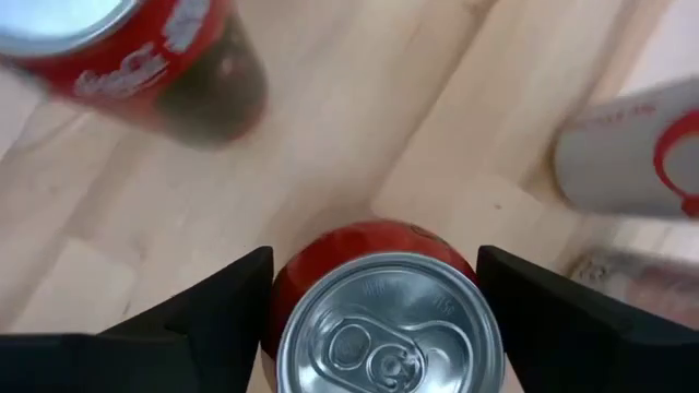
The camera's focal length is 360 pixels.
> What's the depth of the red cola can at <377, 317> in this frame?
around 3.3 inches
